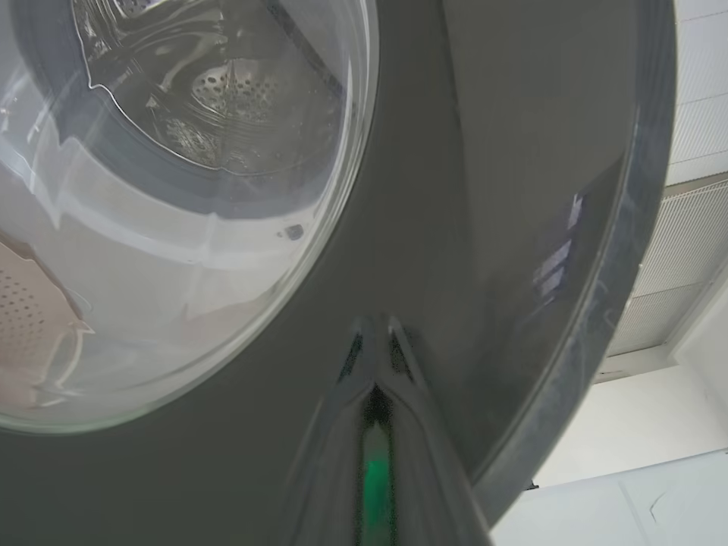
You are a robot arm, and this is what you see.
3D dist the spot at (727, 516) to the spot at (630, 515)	294 millimetres.
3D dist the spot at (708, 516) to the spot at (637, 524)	224 millimetres.
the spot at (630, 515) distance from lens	1164 millimetres.
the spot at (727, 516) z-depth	1068 millimetres.
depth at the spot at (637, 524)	1143 millimetres.
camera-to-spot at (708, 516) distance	1086 millimetres.
